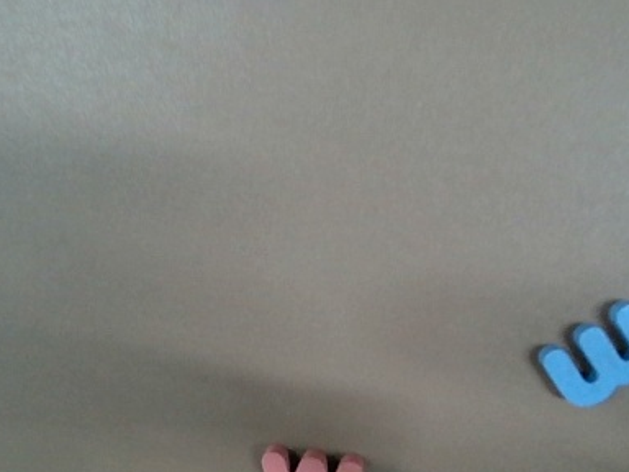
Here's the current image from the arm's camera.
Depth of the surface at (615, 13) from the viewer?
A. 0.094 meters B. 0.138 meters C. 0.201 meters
C
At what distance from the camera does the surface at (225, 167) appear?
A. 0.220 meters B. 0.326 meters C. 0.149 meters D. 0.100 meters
A
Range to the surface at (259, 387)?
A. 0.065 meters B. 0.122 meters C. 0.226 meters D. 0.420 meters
C
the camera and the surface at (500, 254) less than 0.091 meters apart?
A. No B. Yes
A
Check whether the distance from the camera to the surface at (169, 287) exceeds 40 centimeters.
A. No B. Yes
A
